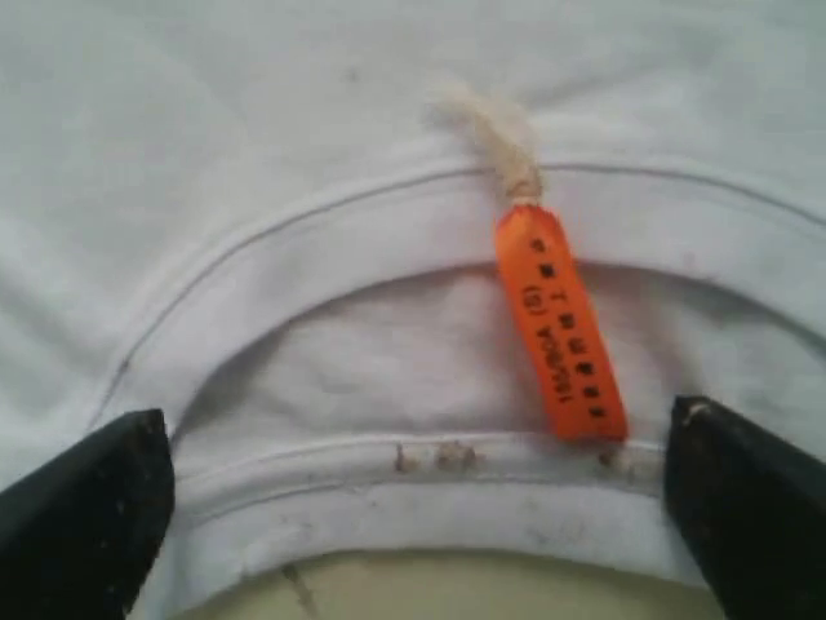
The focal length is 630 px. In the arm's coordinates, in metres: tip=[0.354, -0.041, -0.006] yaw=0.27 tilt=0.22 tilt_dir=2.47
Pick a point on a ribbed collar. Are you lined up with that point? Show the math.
Ribbed collar: pixel (387, 504)
Where the gripper would land: (422, 441)
Error right in the picture ≈ -0.007 m
Error up in the picture ≈ -0.014 m
Picture right, in the arm's axes = (cos(yaw), sin(yaw)) = (cos(0.27), sin(0.27)) = (0.964, 0.267)
Picture up, in the arm's axes = (-sin(yaw), cos(yaw)) = (-0.267, 0.964)
Move = error right × picture right + error up × picture up = -0.007 × (0.964, 0.267) + (-0.014) × (-0.267, 0.964) = (-0.003, -0.015) m
Target = tip + move = (0.354, -0.041) + (-0.003, -0.015) = (0.351, -0.056) m
Distance to move = √((-0.003)² + (-0.015)²) = 0.015 m
Lined up (within 0.02 m)? 0.015 < 0.02, so yes
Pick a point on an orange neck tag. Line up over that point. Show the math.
Orange neck tag: pixel (559, 323)
Where the gripper would land: (422, 441)
Error right in the picture ≈ 0.024 m
Error up in the picture ≈ 0.027 m
Picture right, in the arm's axes = (cos(yaw), sin(yaw)) = (cos(0.27), sin(0.27)) = (0.964, 0.267)
Picture up, in the arm's axes = (-sin(yaw), cos(yaw)) = (-0.267, 0.964)
Move = error right × picture right + error up × picture up = 0.024 × (0.964, 0.267) + 0.027 × (-0.267, 0.964) = (0.016, 0.032) m
Target = tip + move = (0.354, -0.041) + (0.016, 0.032) = (0.370, -0.009) m
Distance to move = √(0.016² + 0.032²) = 0.036 m
Lined up before the move (within 0.02 m)? 0.036 ≥ 0.02, so no
